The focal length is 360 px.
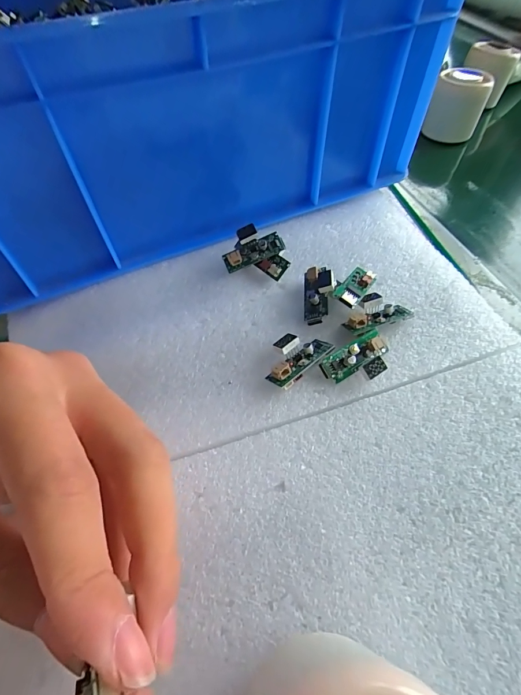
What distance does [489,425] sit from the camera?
0.168m

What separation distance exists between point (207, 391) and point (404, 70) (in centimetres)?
22.3

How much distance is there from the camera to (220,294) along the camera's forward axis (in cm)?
22.1

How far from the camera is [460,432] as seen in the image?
0.546 feet

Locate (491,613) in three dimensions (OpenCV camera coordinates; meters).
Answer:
(0.083, 0.095, 0.129)

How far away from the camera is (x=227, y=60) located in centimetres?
17.2

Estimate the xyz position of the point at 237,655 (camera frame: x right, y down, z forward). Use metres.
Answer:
(-0.008, 0.106, 0.123)

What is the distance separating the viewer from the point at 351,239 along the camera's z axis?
0.813 feet

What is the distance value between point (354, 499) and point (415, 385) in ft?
0.214

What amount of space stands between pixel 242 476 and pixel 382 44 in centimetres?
23.9

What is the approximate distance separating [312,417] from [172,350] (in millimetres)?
83

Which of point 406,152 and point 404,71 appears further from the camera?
point 406,152

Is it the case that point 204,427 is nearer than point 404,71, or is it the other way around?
point 204,427

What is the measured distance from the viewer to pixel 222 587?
134 mm

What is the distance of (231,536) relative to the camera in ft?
0.470

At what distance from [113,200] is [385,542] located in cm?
22.3

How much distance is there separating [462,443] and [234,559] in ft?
0.368

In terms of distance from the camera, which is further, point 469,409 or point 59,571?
point 469,409

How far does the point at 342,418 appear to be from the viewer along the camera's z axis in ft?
0.563

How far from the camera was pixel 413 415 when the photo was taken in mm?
171

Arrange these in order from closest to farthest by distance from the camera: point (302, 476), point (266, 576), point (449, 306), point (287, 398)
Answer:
point (266, 576) → point (302, 476) → point (287, 398) → point (449, 306)

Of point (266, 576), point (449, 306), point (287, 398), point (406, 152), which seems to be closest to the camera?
point (266, 576)

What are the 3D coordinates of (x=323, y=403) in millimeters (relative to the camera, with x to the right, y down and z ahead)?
(31, 27, 176)
